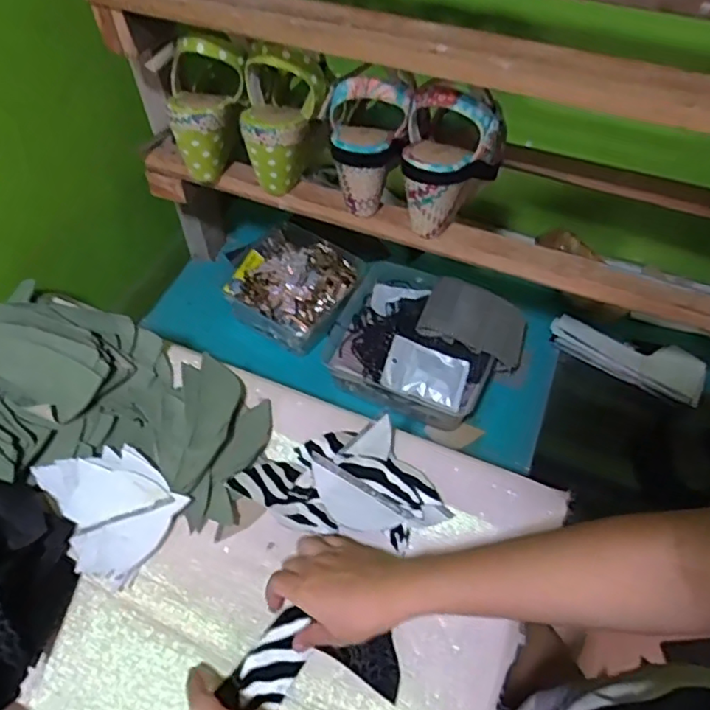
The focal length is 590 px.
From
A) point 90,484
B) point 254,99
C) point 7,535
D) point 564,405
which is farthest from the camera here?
point 564,405

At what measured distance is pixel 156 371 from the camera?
0.61 m

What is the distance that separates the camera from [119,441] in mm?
582

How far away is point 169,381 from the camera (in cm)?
61.7

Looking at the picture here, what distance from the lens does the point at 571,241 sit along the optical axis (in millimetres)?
893

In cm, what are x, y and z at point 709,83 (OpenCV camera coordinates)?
(24.9, -19.1, 41.6)

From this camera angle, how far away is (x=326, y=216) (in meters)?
0.63

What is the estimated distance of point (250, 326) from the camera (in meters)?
0.84

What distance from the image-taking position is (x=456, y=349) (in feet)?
2.40

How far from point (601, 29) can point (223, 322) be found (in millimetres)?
599

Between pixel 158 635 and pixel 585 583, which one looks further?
pixel 158 635

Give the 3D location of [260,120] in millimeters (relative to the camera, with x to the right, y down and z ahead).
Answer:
(-90, -224, 554)

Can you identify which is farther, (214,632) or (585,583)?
(214,632)

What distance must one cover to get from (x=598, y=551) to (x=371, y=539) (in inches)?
8.64

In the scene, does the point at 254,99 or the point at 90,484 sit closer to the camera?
the point at 90,484

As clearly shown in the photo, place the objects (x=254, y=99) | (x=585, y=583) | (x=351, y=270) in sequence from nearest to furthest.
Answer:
1. (x=585, y=583)
2. (x=254, y=99)
3. (x=351, y=270)

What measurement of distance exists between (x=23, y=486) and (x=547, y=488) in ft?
1.58

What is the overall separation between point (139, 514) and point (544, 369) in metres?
0.54

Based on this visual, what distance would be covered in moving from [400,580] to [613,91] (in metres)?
0.39

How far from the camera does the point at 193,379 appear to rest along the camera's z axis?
60.8 centimetres

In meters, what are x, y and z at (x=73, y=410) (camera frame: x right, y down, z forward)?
(-0.273, 0.053, 0.567)

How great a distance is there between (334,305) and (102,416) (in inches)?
13.00

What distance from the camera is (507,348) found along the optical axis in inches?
28.99
